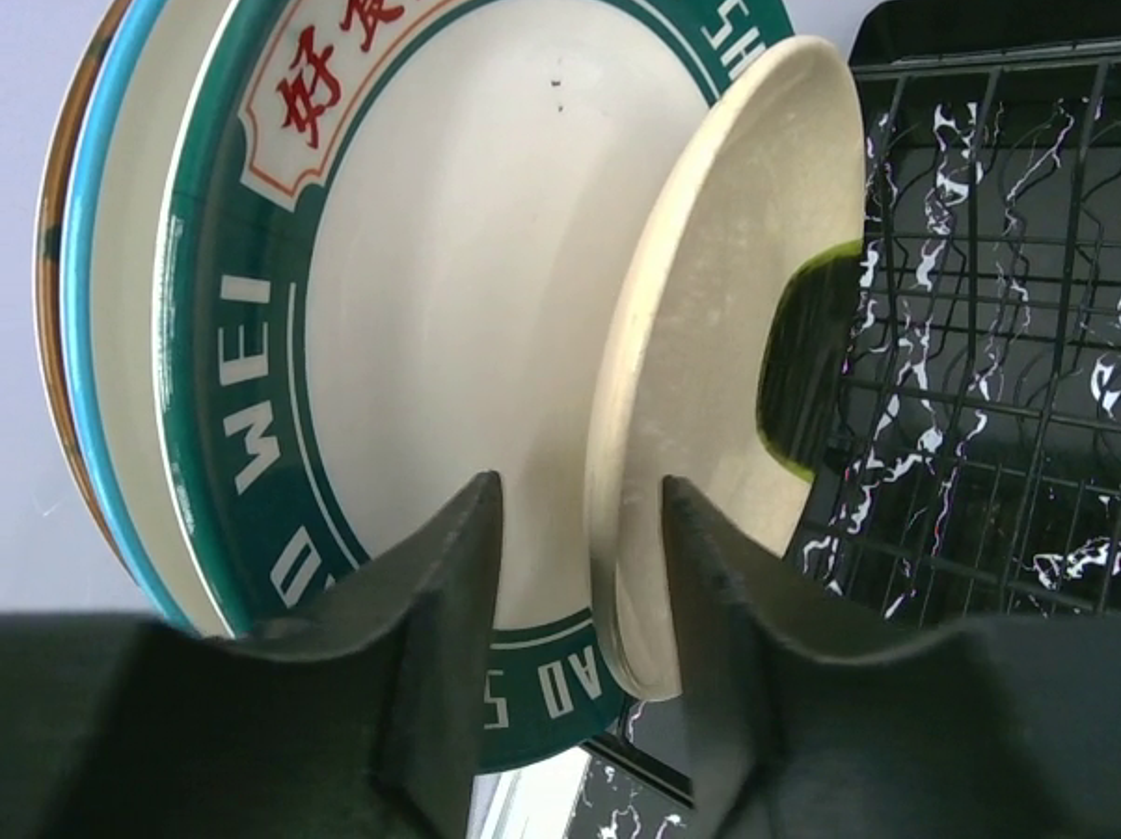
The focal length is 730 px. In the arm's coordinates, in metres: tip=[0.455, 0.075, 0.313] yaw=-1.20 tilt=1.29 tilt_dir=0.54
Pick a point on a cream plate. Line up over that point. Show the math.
Cream plate: at (755, 224)
Spot straight below the gripper: (878, 616)
Offset right in the image: about 0.032 m, after correcting for the viewing angle (in raw pixels, the point is left of the landing spot)
Offset up in the image: about 0.071 m
Image right, in the arm's axes = (cos(yaw), sin(yaw)) = (cos(-1.20), sin(-1.20)) = (0.362, -0.932)
Image up, in the arm's axes = (-sin(yaw), cos(yaw)) = (0.932, 0.362)
Move = offset right * image right + offset up * image up = 0.032 * (0.362, -0.932) + 0.071 * (0.932, 0.362) = (0.078, -0.004) m
New position = tip + move = (0.455, 0.075) + (0.078, -0.004) = (0.533, 0.071) m
Length of the move = sqrt(0.078^2 + (-0.004)^2) = 0.078 m
Lined up to begin with (within 0.02 m)? 0.078 >= 0.02, so no
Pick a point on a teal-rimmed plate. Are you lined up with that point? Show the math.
Teal-rimmed plate: at (432, 142)
Spot straight below the gripper: (878, 616)
Offset right in the image: about -0.006 m
Offset up in the image: about 0.057 m
Image right, in the arm's axes = (cos(yaw), sin(yaw)) = (cos(-1.20), sin(-1.20)) = (0.362, -0.932)
Image up, in the arm's axes = (-sin(yaw), cos(yaw)) = (0.932, 0.362)
Move = offset right * image right + offset up * image up = -0.006 * (0.362, -0.932) + 0.057 * (0.932, 0.362) = (0.051, 0.026) m
New position = tip + move = (0.455, 0.075) + (0.051, 0.026) = (0.506, 0.101) m
Length of the move = sqrt(0.051^2 + 0.026^2) = 0.057 m
Lined up (within 0.02 m)? 0.057 >= 0.02, so no
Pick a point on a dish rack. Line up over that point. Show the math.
Dish rack: at (1008, 466)
Spot straight below the gripper: (878, 616)
Offset right in the image: about 0.077 m
Offset up in the image: about 0.073 m
Image right, in the arm's axes = (cos(yaw), sin(yaw)) = (cos(-1.20), sin(-1.20)) = (0.362, -0.932)
Image up, in the arm's axes = (-sin(yaw), cos(yaw)) = (0.932, 0.362)
Move = offset right * image right + offset up * image up = 0.077 * (0.362, -0.932) + 0.073 * (0.932, 0.362) = (0.096, -0.045) m
New position = tip + move = (0.455, 0.075) + (0.096, -0.045) = (0.551, 0.030) m
Length of the move = sqrt(0.096^2 + (-0.045)^2) = 0.106 m
Lined up to begin with (within 0.02 m)? 0.106 >= 0.02, so no
